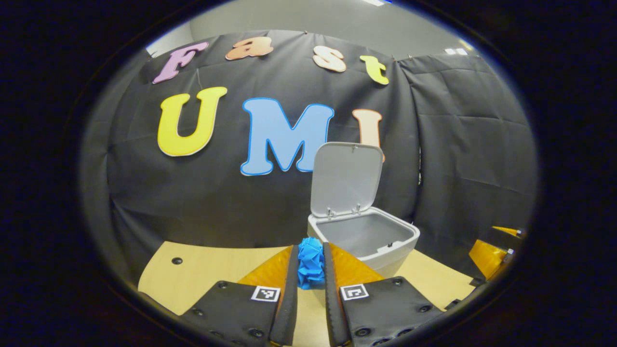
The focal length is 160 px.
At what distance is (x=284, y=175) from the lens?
0.68 meters

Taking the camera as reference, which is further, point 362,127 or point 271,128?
point 362,127

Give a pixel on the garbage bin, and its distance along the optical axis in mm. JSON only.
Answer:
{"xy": [368, 241], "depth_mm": 470}

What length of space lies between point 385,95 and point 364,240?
1037mm

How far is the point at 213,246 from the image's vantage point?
599mm

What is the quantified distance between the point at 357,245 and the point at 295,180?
411 millimetres

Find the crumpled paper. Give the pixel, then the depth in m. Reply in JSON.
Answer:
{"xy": [310, 262], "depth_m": 0.105}

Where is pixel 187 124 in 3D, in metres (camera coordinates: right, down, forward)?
(-0.527, -0.265, 0.489)

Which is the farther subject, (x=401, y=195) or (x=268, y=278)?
(x=401, y=195)

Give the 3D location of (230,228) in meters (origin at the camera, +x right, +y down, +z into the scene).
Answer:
(-0.360, 0.275, 0.623)

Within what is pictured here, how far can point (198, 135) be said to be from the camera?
51.6cm

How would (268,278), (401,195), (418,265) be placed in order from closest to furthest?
(268,278), (418,265), (401,195)

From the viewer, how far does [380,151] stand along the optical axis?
44.7 cm

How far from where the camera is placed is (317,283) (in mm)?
91

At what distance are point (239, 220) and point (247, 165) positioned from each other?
292mm

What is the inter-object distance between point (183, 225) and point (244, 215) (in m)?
0.34

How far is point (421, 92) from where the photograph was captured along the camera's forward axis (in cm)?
77.9

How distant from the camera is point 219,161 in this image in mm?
568

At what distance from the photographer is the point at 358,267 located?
8.6cm
